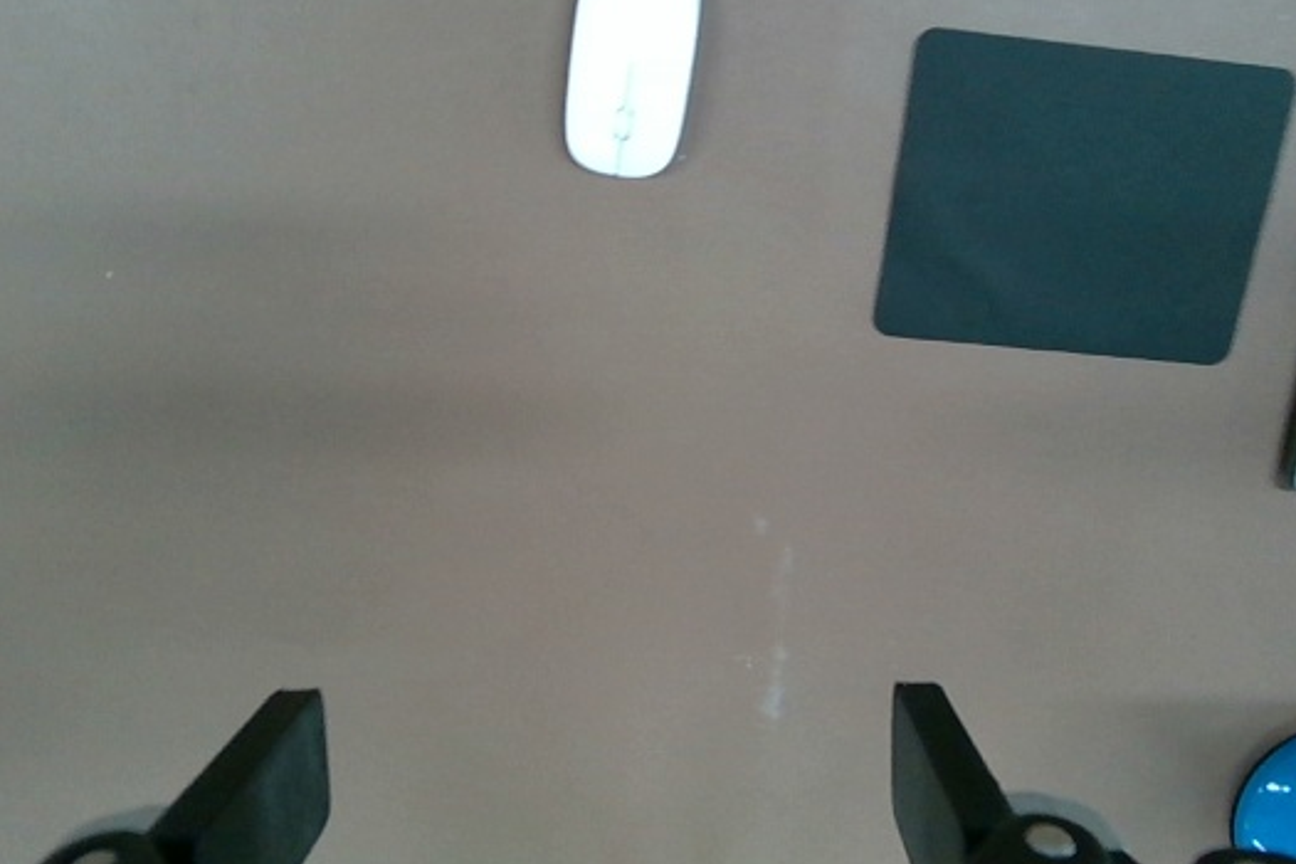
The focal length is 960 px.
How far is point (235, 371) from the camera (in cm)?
51.8
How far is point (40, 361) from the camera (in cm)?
51.2
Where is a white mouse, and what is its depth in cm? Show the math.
Position in the image: (635, 20)
Opposite edges: (571, 51), (691, 66)
Span in the image = sqrt((691 - 571)**2 + (66 - 51)**2) = 121 px
Actual span ~ 6.0 cm
Depth = focal length * actual span / span in the image = 960 * 6.0 / 121 = 47.6 cm
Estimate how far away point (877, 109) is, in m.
0.496
